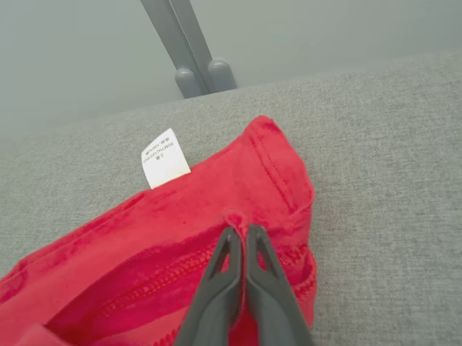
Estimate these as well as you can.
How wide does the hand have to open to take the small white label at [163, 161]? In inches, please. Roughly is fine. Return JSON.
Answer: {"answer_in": 1}
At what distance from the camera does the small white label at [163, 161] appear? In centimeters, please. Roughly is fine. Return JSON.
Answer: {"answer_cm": 18}
